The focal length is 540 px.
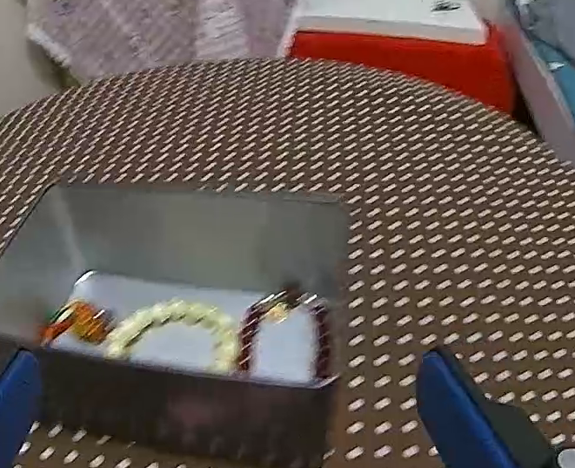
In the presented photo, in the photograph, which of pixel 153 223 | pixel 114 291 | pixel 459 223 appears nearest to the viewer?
pixel 153 223

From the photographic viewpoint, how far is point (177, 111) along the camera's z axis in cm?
42.0

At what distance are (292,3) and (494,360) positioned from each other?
4.462 ft

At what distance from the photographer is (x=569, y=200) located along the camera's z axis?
335 millimetres

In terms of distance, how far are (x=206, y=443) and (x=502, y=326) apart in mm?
158

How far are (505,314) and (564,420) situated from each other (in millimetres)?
67

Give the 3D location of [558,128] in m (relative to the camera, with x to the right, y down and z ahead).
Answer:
(0.616, -0.226, 1.086)

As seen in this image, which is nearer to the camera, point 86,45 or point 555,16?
point 86,45

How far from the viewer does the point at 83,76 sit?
1.177 m

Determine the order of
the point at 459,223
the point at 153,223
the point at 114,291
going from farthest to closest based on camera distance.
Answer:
the point at 459,223
the point at 114,291
the point at 153,223

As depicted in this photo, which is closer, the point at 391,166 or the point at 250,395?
the point at 250,395

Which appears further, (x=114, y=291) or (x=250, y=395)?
(x=114, y=291)

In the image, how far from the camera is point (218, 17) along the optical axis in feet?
3.280

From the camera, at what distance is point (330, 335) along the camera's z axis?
24.3 centimetres

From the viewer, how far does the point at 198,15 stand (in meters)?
1.005

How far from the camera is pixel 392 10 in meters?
1.482

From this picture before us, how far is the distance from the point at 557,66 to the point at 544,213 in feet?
3.425

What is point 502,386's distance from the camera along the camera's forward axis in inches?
9.13

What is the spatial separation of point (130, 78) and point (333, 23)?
111.6 centimetres

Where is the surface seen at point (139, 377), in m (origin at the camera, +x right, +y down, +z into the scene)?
(-0.048, 0.048, 0.171)

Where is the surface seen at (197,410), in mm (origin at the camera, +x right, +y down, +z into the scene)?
(-30, 62, 179)

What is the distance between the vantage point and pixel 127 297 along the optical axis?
0.271 m

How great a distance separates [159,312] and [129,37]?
3.296 ft
